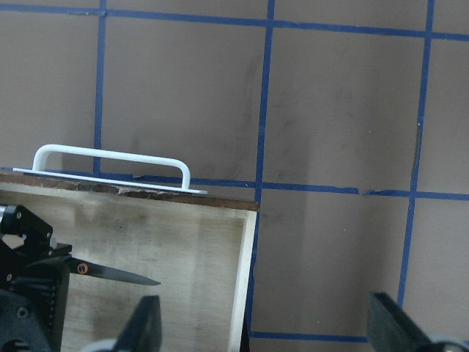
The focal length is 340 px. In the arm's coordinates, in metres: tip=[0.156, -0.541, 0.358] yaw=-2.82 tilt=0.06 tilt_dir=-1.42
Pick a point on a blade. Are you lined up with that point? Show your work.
Blade: at (78, 267)
Spot straight below the gripper: (246, 226)
Offset right in the picture ≈ -0.170 m
Offset up in the picture ≈ -0.037 m
Picture right, in the arm's axes = (cos(yaw), sin(yaw)) = (cos(-2.82), sin(-2.82)) = (-0.949, -0.316)
Picture up, in the arm's axes = (-sin(yaw), cos(yaw)) = (0.316, -0.949)
Move = offset right × picture right + offset up × picture up = -0.170 × (-0.949, -0.316) + (-0.037) × (0.316, -0.949) = (0.150, 0.089) m
Goal = tip + move = (0.156, -0.541) + (0.150, 0.089) = (0.306, -0.452) m
Length of the move = √(0.150² + 0.089²) = 0.174 m
Lined up (within 0.02 m)? 0.174 ≥ 0.02, so no
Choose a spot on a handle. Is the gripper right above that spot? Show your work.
Handle: at (42, 153)
Spot straight below the gripper: (246, 226)
Offset right in the picture ≈ -0.214 m
Offset up in the picture ≈ 0.079 m
Picture right, in the arm's axes = (cos(yaw), sin(yaw)) = (cos(-2.82), sin(-2.82)) = (-0.949, -0.316)
Picture up, in the arm's axes = (-sin(yaw), cos(yaw)) = (0.316, -0.949)
Move = offset right × picture right + offset up × picture up = -0.214 × (-0.949, -0.316) + 0.079 × (0.316, -0.949) = (0.228, -0.007) m
Goal = tip + move = (0.156, -0.541) + (0.228, -0.007) = (0.384, -0.548) m
Length of the move = √(0.228² + (-0.007)²) = 0.228 m
Lined up (within 0.02 m)? 0.228 ≥ 0.02, so no
